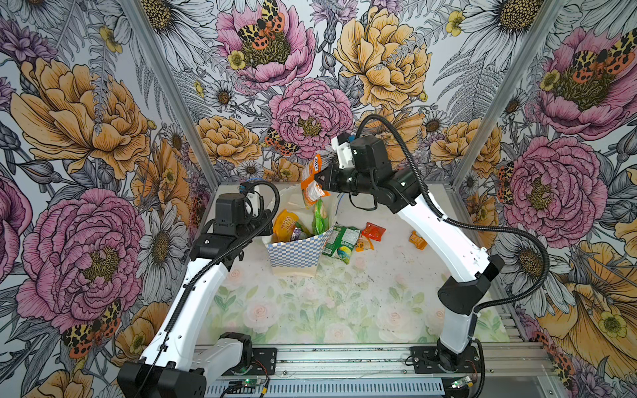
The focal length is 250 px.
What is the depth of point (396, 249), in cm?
100.9
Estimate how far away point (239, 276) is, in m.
0.93
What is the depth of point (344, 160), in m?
0.61
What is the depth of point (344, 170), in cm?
59.8
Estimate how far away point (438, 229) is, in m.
0.47
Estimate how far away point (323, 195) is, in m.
0.68
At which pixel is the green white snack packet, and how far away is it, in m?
(340, 241), 0.985 m
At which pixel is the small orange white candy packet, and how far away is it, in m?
(364, 243), 0.991 m
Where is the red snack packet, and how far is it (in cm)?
(374, 232), 101.2 cm
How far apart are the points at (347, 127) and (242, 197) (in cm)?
63.1
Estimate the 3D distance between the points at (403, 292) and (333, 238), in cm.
31.9
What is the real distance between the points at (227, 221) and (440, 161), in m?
1.02
